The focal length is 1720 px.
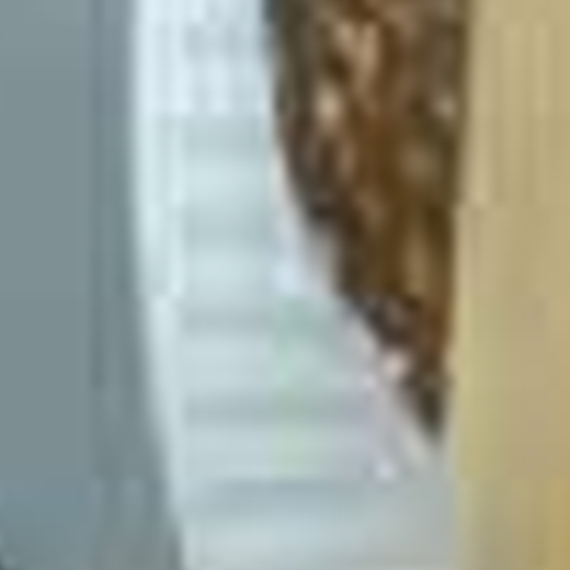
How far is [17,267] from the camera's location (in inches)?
9.21

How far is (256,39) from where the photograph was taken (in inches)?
6.28

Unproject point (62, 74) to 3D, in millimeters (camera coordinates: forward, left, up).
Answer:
(220, 27, 25)

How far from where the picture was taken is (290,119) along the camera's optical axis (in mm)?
152

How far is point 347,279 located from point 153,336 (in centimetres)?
2.9

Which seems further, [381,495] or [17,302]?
[17,302]

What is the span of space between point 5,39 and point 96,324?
3.7cm

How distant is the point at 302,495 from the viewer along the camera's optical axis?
16.7 cm

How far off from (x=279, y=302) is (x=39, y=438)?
80mm

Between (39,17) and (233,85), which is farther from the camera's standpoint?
(39,17)

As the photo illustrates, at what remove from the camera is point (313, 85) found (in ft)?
0.487

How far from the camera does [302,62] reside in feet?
0.488

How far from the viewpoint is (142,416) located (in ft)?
0.717

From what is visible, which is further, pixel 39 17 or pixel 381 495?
pixel 39 17

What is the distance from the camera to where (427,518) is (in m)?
0.162

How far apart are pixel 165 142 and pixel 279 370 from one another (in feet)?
0.078

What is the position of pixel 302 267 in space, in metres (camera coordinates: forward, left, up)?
(0.163, -0.002, 0.002)

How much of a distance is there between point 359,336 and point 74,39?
2.83 inches

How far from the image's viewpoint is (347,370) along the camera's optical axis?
16.3 cm

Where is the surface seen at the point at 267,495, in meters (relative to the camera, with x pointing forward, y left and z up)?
(0.169, 0.002, -0.021)
